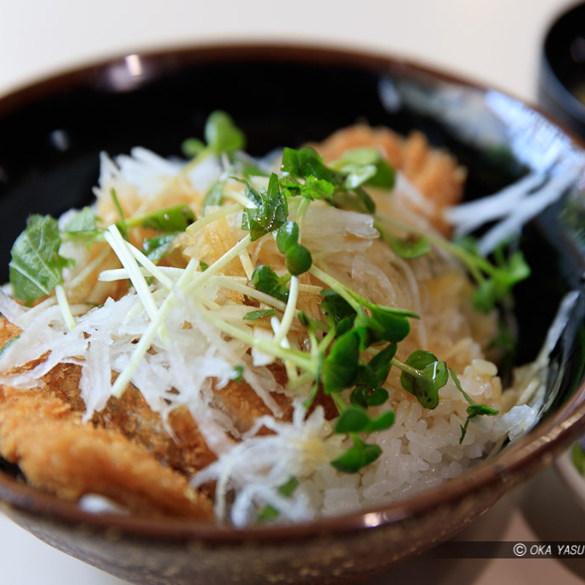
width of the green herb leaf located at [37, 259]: 13 mm
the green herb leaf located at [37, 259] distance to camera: 225 mm
